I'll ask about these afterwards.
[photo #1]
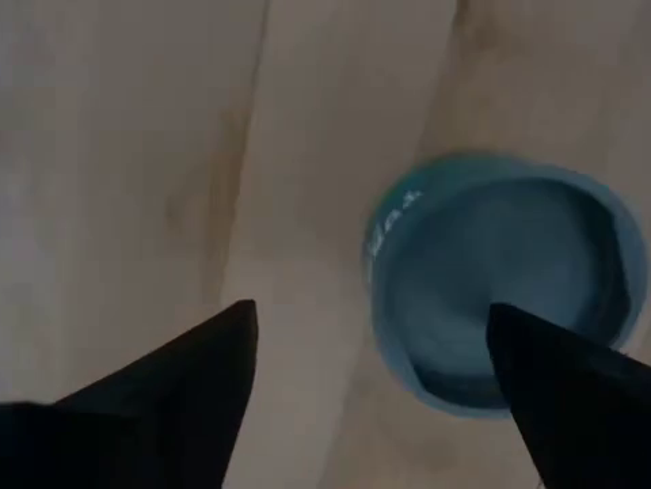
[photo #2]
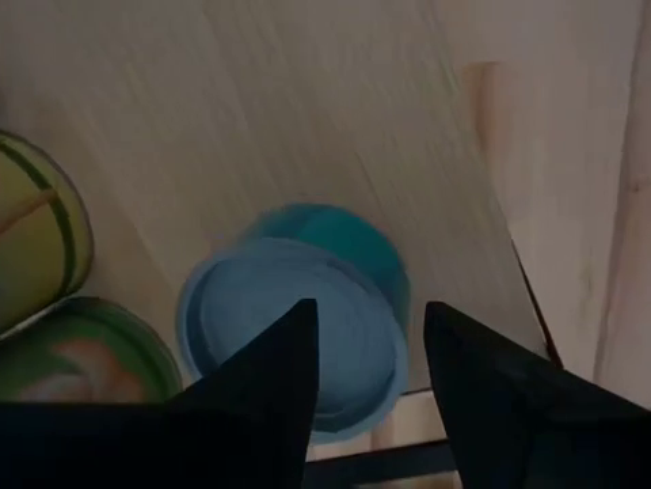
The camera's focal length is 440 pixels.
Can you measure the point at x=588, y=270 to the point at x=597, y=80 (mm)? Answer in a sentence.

It comes to 112 mm.

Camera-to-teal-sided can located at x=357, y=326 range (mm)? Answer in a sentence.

I'd estimate 123 mm.

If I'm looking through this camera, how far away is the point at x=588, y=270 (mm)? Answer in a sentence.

I'd say 265 mm.

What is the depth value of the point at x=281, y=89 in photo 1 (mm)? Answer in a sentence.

I'd estimate 121 mm.

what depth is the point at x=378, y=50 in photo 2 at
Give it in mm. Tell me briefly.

118 mm from the camera.

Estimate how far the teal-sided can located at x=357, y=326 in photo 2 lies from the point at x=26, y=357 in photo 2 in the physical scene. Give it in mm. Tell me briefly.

Straight line: 105 mm.

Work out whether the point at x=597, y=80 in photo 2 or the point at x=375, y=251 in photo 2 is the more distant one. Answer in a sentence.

The point at x=597, y=80 in photo 2 is further away.

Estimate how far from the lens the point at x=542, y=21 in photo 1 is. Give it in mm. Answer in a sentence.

That's 117 mm.

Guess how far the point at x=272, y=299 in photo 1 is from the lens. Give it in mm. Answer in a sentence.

It's about 141 mm away.

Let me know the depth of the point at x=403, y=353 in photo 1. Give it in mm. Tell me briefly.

Approximately 122 mm.

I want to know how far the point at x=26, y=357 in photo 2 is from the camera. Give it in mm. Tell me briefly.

Roughly 139 mm from the viewpoint.

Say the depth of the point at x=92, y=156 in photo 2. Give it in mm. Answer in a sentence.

The point at x=92, y=156 in photo 2 sits about 151 mm away.

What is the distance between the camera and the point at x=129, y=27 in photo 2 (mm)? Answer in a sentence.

Its depth is about 133 mm.

